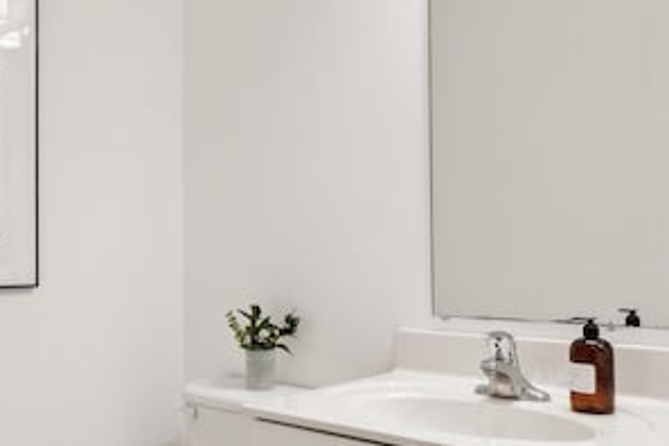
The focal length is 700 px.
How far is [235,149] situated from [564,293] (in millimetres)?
1014

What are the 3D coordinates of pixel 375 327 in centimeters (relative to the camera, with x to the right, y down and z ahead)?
(9, 27, 184)

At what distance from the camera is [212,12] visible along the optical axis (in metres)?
2.21

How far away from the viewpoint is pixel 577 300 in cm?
159

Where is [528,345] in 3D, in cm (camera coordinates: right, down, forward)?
(40, 27, 160)

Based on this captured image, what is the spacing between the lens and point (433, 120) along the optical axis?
1.79m

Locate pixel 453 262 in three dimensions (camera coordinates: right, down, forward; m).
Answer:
(0.27, 0.10, 1.74)

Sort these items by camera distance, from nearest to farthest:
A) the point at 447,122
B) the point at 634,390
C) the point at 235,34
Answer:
the point at 634,390
the point at 447,122
the point at 235,34

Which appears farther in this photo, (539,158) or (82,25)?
(82,25)

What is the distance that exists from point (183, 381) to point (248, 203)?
639mm

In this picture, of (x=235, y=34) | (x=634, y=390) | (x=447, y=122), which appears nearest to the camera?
(x=634, y=390)

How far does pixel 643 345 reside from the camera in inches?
59.5

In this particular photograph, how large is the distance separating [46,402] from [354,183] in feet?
3.38

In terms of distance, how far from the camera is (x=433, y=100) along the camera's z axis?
1.79 metres

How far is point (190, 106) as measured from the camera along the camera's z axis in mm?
2253

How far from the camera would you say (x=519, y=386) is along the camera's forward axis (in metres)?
1.45

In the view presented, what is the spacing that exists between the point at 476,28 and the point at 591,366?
81 centimetres

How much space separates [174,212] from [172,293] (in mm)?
264

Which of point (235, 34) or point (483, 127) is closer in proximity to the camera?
point (483, 127)

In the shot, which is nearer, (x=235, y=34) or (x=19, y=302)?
(x=19, y=302)

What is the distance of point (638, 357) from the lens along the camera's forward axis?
150cm

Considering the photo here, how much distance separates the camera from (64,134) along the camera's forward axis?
1.88m

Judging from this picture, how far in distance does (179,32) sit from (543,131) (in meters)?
1.22
